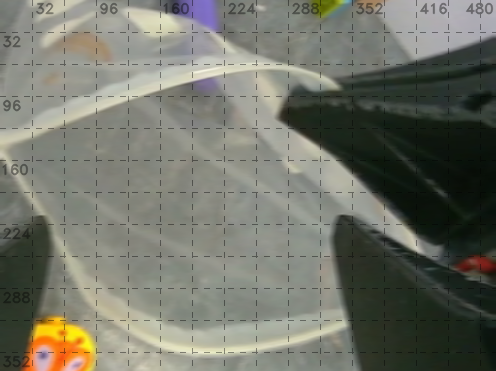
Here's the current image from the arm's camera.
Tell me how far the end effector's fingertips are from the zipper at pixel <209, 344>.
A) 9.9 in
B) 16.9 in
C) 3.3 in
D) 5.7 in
A
